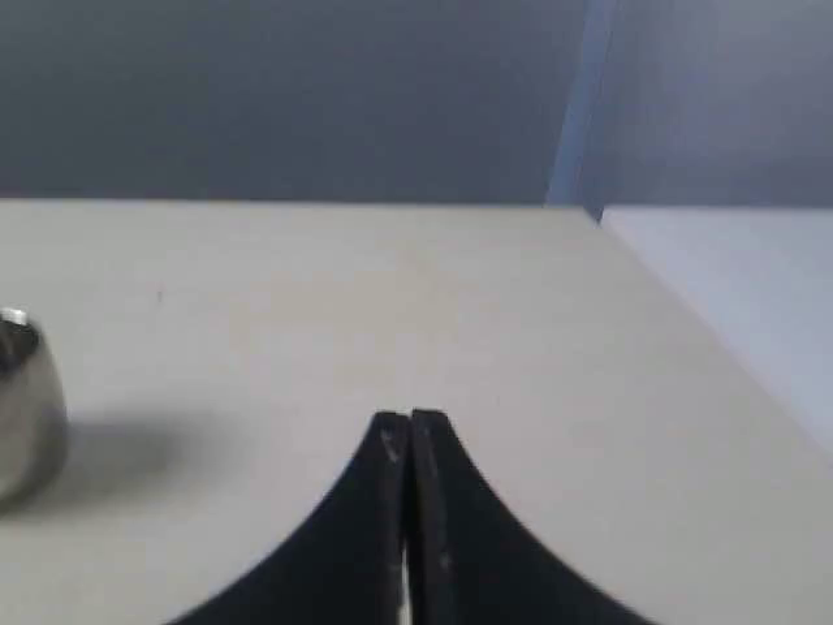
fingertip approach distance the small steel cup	0.177 metres
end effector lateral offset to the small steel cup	left 0.185 metres
